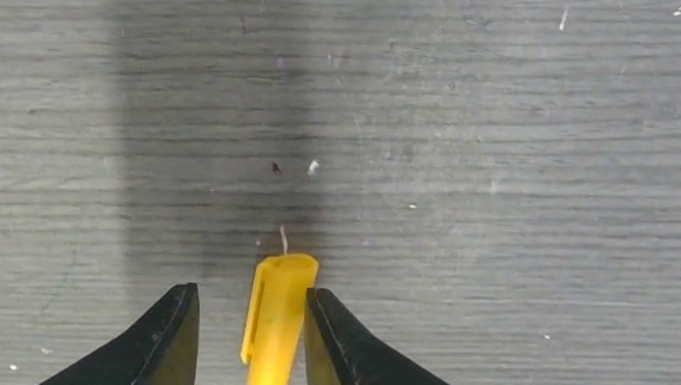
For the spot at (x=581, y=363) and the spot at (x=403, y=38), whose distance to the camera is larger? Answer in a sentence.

The spot at (x=581, y=363) is the farther one.

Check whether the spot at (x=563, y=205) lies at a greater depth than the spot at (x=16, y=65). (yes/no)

yes

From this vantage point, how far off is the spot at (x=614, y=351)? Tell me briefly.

Somewhere near 17.7 cm.

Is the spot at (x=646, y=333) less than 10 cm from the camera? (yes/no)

no

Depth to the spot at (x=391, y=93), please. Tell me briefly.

Roughly 14.3 cm from the viewpoint.

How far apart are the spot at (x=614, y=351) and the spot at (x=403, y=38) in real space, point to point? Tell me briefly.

Roughly 10.7 cm in a straight line.

